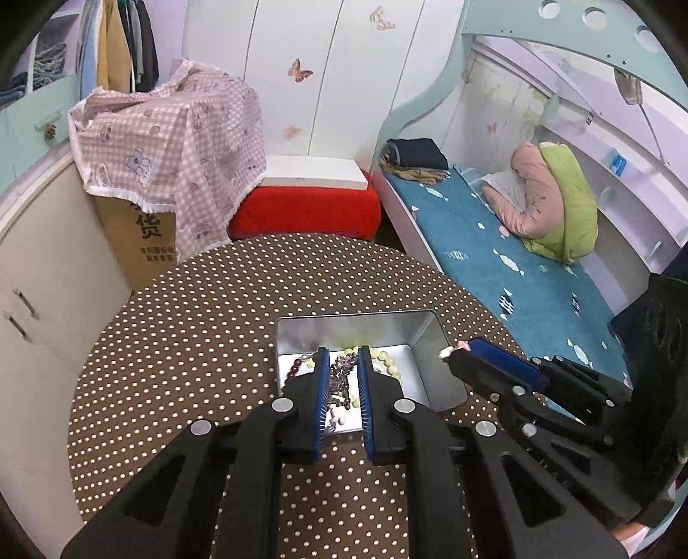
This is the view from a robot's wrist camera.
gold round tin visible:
No.
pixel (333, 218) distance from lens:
131.9 centimetres.
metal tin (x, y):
(426, 344)
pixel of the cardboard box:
(146, 237)
